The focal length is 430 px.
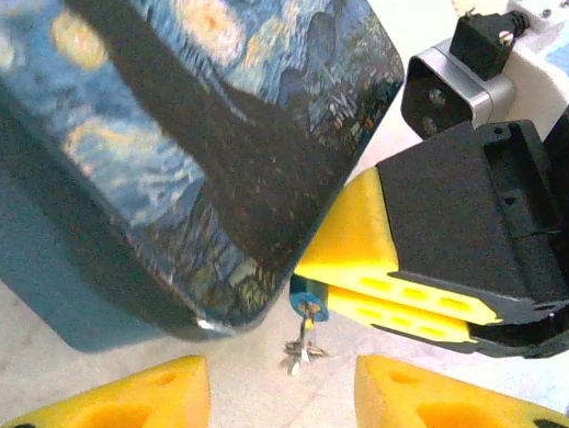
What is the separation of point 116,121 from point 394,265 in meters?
0.077

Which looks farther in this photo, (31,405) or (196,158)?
(31,405)

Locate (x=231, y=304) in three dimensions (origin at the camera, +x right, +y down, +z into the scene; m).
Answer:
(-0.011, 0.019, 0.092)

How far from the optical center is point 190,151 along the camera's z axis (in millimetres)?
96

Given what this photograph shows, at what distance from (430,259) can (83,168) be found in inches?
3.41

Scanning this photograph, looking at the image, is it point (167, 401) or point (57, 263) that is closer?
point (167, 401)

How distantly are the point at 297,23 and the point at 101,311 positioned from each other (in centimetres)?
10.9

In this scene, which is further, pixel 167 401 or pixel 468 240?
pixel 468 240

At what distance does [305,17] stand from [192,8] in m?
0.052

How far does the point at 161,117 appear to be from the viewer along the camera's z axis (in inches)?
3.68

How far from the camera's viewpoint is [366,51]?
0.177 metres

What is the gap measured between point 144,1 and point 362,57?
0.098 metres

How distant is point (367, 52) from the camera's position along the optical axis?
178 millimetres

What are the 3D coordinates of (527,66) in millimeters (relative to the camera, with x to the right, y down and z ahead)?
(95, -57, 167)

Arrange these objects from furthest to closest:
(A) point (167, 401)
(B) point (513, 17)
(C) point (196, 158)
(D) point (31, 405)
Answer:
(B) point (513, 17)
(D) point (31, 405)
(C) point (196, 158)
(A) point (167, 401)

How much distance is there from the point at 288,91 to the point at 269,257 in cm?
5.4

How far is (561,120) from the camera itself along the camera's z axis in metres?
0.133

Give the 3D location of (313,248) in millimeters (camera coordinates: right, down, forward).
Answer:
(9, 11, 137)

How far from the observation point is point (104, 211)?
0.257ft

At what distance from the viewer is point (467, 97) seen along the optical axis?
0.172 metres

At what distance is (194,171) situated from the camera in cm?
9.5

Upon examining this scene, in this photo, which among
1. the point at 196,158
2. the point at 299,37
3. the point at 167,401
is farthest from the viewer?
the point at 299,37

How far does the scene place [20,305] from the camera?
0.420 ft
